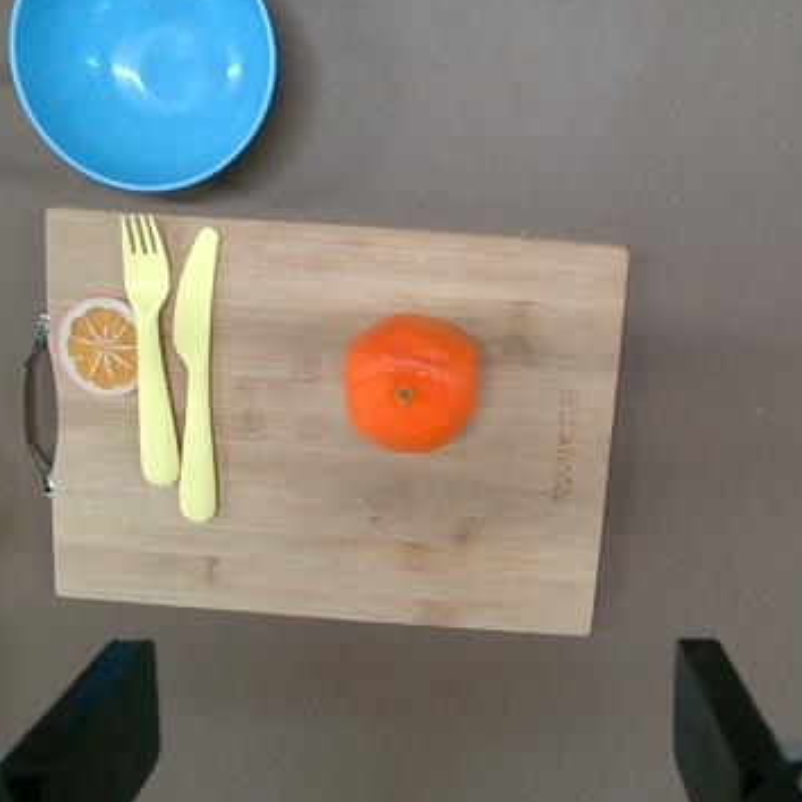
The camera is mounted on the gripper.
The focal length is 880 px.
Operator: Tell me if the orange near (408,372) would slide into a 3cm opening without touching the sides. Write 1 for yes and 0 for no.
Robot: 0
